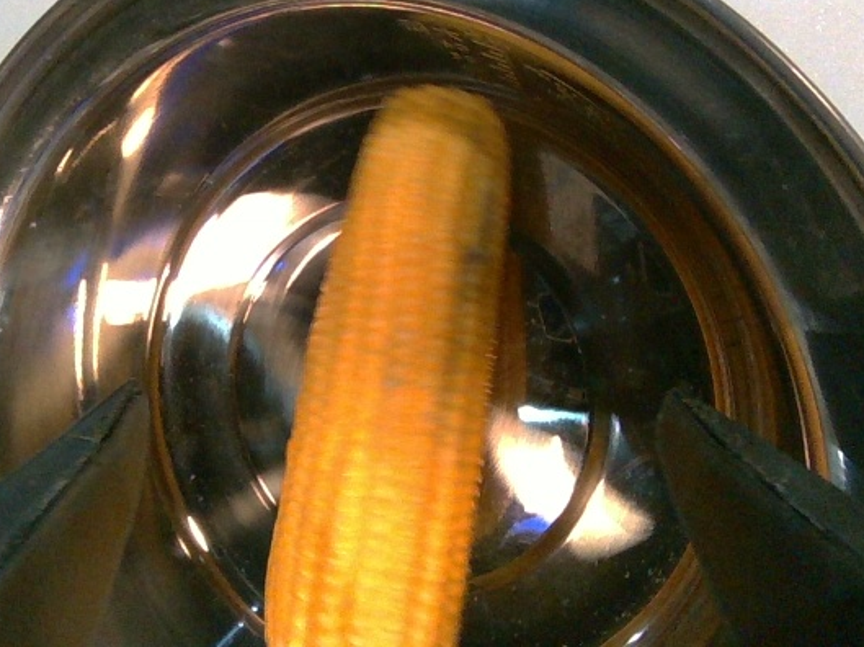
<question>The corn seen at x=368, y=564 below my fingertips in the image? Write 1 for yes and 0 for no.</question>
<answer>1</answer>
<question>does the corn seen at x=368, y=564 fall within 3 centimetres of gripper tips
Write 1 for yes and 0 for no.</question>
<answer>0</answer>
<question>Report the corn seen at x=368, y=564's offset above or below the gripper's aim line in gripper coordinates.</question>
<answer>down: 6.9 centimetres</answer>
